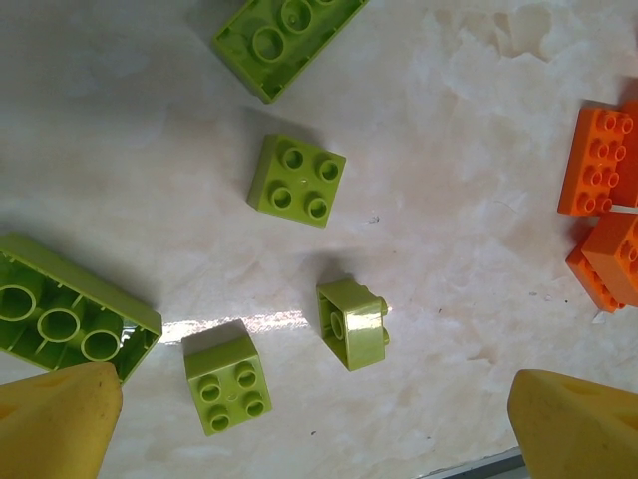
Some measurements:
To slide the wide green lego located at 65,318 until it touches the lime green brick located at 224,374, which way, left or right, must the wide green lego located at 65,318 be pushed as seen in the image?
right
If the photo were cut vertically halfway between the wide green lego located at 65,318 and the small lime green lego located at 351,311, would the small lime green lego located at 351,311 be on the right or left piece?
right
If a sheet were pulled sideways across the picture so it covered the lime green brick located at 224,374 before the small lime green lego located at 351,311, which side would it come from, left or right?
left
